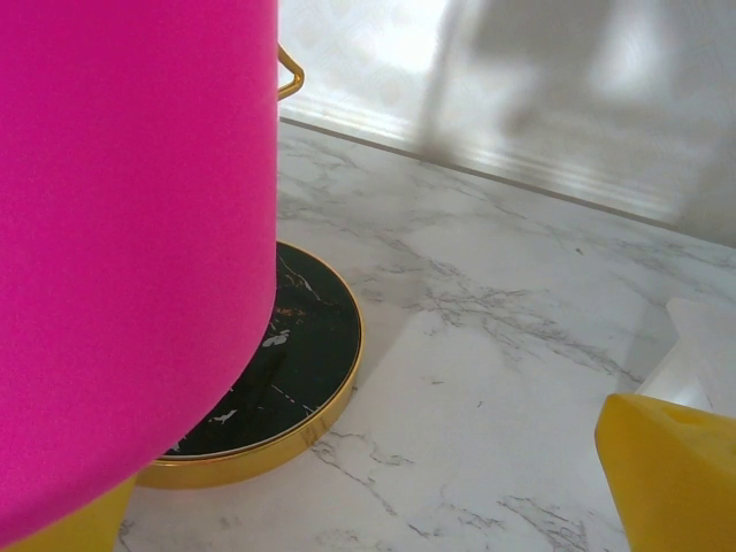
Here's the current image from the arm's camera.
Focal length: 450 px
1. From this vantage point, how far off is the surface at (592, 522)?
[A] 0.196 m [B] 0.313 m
[A]
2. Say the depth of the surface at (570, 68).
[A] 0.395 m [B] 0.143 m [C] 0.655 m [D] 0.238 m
[A]
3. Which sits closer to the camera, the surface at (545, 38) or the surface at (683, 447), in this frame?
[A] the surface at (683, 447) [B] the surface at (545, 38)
[A]
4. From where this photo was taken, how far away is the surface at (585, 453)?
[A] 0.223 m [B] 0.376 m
[A]
